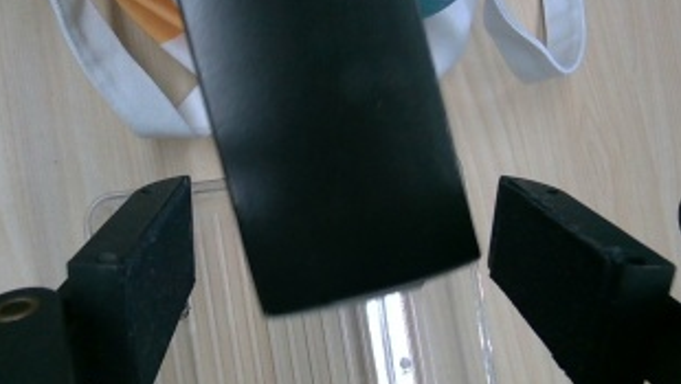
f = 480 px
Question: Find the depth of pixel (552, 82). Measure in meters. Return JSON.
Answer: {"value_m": 0.334}

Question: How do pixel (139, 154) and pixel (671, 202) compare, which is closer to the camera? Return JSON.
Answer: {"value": "pixel (139, 154)"}

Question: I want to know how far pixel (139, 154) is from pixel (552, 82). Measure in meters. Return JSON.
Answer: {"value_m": 0.271}

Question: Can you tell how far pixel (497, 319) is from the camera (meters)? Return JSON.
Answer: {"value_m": 0.308}

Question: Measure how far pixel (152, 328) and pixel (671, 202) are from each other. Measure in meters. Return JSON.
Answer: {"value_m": 0.389}

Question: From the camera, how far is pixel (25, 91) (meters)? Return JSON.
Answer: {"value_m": 0.228}

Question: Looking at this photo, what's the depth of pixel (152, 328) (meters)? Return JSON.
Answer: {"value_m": 0.075}

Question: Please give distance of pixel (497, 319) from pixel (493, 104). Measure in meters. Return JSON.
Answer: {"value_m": 0.137}

